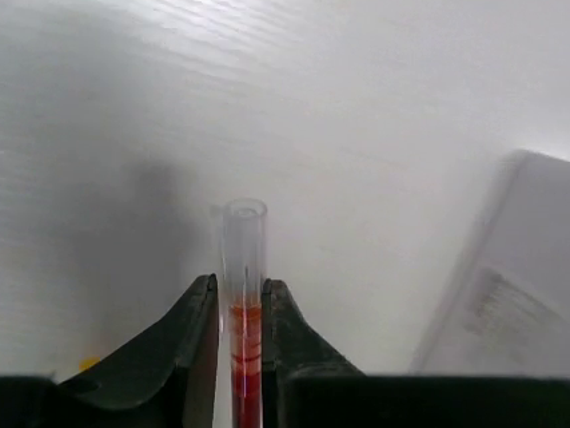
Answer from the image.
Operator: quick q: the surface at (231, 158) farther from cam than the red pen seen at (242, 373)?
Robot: Yes.
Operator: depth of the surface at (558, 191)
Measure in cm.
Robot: 21.9 centimeters.
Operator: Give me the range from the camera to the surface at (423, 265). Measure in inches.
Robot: 10.0 inches.
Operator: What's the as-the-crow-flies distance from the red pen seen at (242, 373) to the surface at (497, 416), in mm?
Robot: 131 millimeters.
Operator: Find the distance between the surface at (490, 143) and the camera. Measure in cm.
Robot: 24.5 centimeters.
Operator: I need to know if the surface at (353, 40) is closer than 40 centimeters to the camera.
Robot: Yes.
